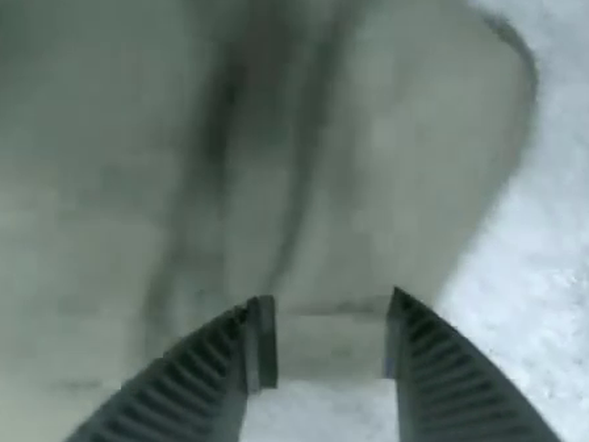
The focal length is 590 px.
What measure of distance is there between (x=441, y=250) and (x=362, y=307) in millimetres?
26

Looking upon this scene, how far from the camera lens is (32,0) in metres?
0.150

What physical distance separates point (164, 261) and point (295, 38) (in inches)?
2.85

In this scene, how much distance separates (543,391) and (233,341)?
114 millimetres

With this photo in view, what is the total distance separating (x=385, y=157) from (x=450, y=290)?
0.169ft

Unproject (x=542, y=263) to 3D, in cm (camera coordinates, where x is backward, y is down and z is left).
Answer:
(-16.8, 1.2, -7.0)

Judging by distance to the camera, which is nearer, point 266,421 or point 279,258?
point 279,258

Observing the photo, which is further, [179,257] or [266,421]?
[266,421]

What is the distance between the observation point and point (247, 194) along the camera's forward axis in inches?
6.43

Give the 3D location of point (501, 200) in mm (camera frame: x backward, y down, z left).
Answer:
(-163, -6, -57)

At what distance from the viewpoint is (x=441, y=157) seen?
145 mm

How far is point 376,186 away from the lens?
15.1 centimetres

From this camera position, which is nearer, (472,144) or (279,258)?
(472,144)

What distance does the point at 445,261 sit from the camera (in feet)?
0.530

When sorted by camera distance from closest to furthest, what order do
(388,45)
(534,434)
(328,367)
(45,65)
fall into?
(534,434) < (388,45) < (45,65) < (328,367)

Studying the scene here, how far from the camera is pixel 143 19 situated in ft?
0.488

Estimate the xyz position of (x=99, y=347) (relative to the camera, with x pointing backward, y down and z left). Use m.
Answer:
(-0.184, 0.039, 0.060)

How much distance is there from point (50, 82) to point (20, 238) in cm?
4.7

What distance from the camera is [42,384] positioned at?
19.0 cm

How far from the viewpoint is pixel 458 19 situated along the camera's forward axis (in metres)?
0.130

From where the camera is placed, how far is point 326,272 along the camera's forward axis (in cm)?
16.0

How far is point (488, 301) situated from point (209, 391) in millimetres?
101

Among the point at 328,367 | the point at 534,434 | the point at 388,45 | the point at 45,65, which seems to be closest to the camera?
the point at 534,434
